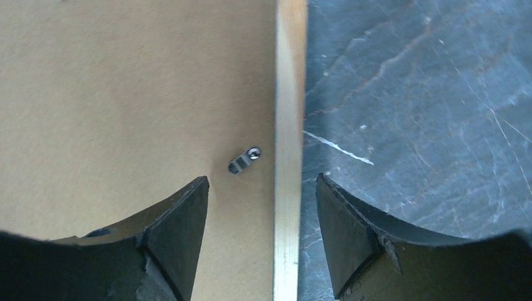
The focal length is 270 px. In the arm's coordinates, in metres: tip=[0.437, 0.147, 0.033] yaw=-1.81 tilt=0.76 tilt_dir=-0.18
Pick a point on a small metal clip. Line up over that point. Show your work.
Small metal clip: at (239, 164)
Spot straight below the gripper: (263, 173)
Gap right in the picture ≈ -0.015 m
Gap up in the picture ≈ 0.007 m
Picture right, in the arm's axes = (cos(yaw), sin(yaw)) = (cos(-1.81), sin(-1.81)) = (-0.237, -0.972)
Picture up, in the arm's axes = (-sin(yaw), cos(yaw)) = (0.972, -0.237)
Move = gap right × picture right + gap up × picture up = -0.015 × (-0.237, -0.972) + 0.007 × (0.972, -0.237) = (0.010, 0.013) m
Goal = tip + move = (0.437, 0.147) + (0.010, 0.013) = (0.447, 0.160) m
Length of the move = √(0.010² + 0.013²) = 0.016 m
Lined up already (within 0.02 m)? 0.016 < 0.02, so yes
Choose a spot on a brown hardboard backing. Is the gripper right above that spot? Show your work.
Brown hardboard backing: at (137, 81)
Spot straight below the gripper: (263, 173)
Gap right in the picture ≈ -0.078 m
Gap up in the picture ≈ 0.057 m
Picture right, in the arm's axes = (cos(yaw), sin(yaw)) = (cos(-1.81), sin(-1.81)) = (-0.237, -0.972)
Picture up, in the arm's axes = (-sin(yaw), cos(yaw)) = (0.972, -0.237)
Move = gap right × picture right + gap up × picture up = -0.078 × (-0.237, -0.972) + 0.057 × (0.972, -0.237) = (0.074, 0.062) m
Goal = tip + move = (0.437, 0.147) + (0.074, 0.062) = (0.511, 0.209) m
Length of the move = √(0.074² + 0.062²) = 0.097 m
Lined up (within 0.02 m)? 0.097 ≥ 0.02, so no
